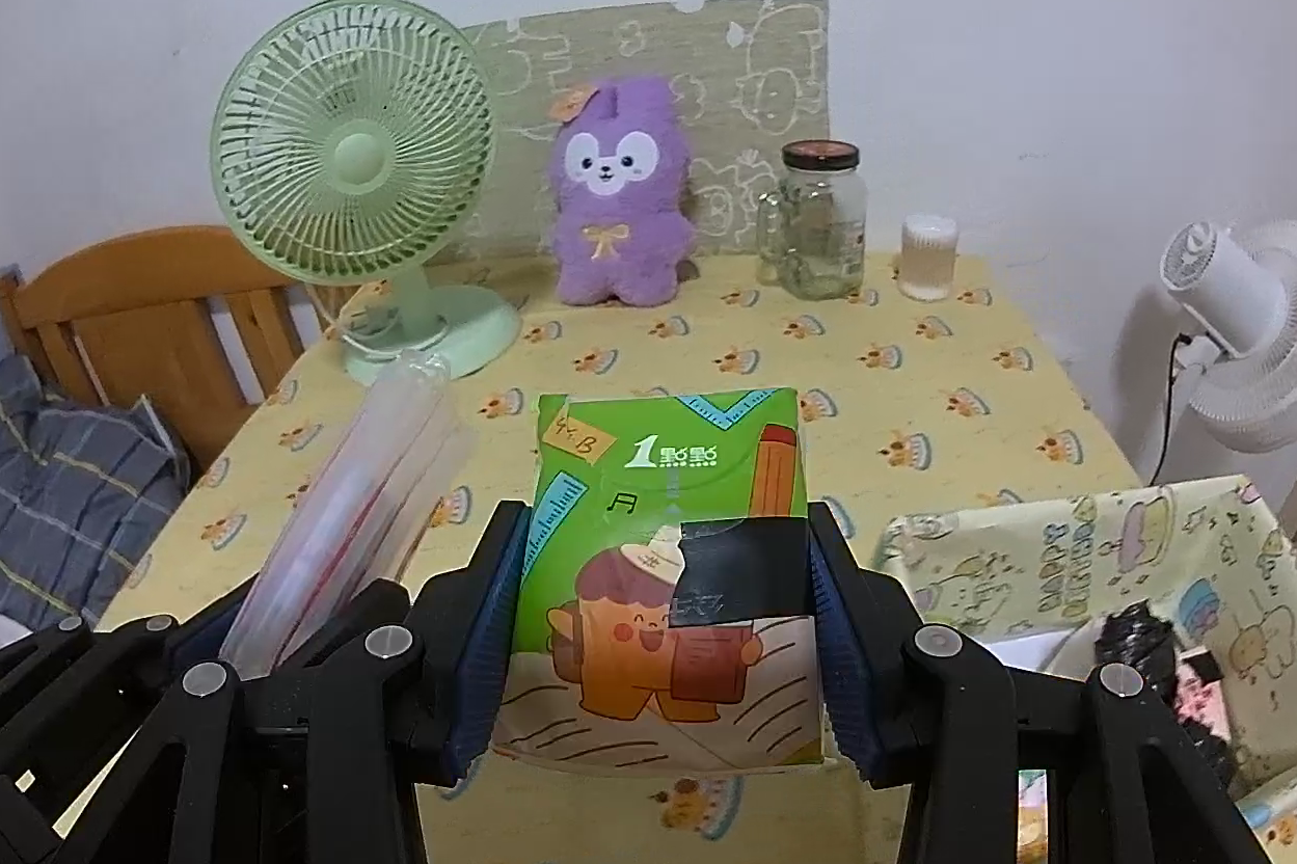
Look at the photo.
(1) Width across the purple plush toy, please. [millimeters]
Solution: 119mm
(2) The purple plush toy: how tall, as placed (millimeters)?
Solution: 186mm
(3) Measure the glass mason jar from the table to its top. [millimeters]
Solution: 137mm
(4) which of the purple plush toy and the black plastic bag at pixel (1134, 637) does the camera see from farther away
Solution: The purple plush toy
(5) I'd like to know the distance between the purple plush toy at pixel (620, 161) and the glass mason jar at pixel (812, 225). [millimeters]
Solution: 185mm
